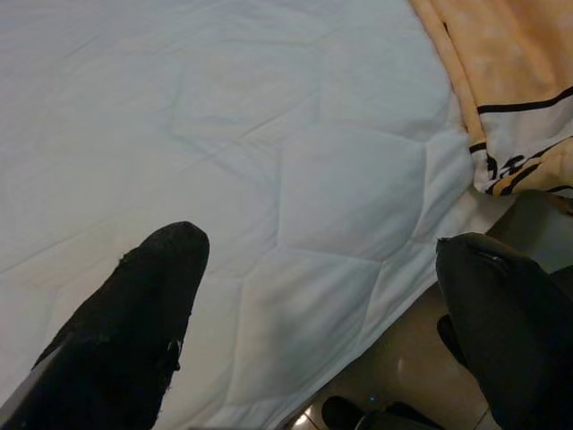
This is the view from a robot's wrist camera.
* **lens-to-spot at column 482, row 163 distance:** 297 mm
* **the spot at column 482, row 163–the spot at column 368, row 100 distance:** 109 mm
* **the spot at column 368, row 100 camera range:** 278 mm
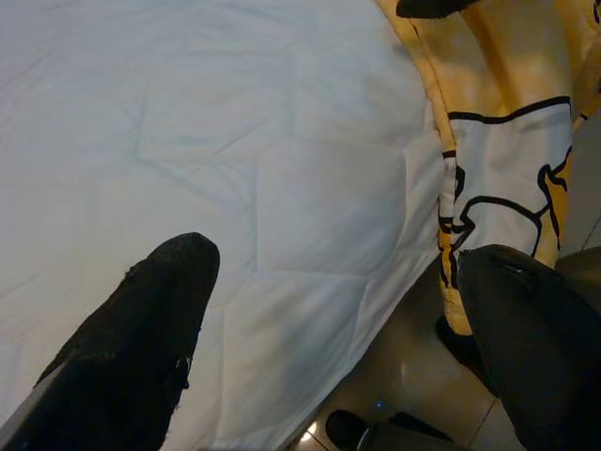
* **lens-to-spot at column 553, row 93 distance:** 300 mm
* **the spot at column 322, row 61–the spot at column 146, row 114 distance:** 142 mm
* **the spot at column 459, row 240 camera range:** 329 mm
